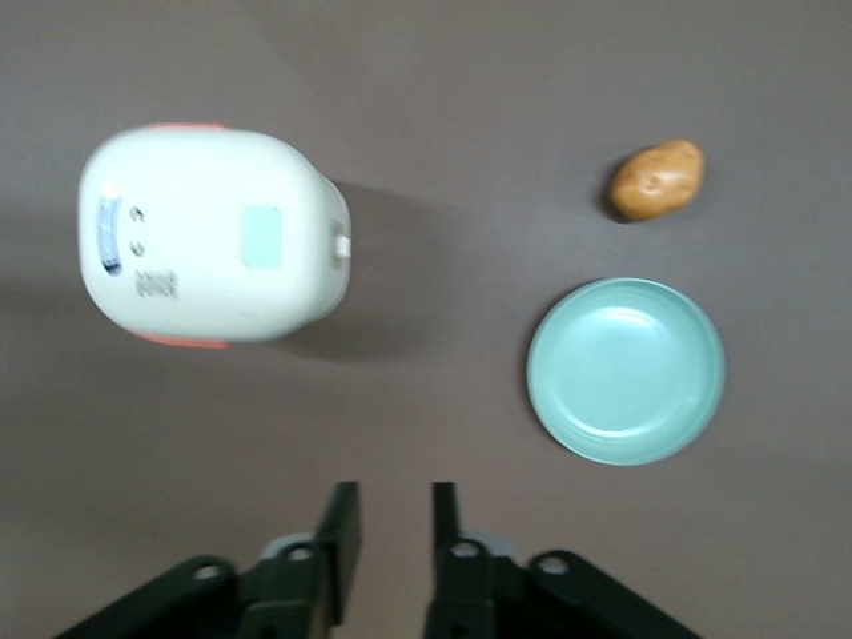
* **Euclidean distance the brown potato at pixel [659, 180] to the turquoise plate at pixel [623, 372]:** 199 mm
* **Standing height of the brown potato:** 51 mm
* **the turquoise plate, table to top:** 20 mm
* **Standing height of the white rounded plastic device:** 184 mm
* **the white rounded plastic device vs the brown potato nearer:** the white rounded plastic device
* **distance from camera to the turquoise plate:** 548 mm
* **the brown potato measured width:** 64 mm
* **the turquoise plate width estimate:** 204 mm
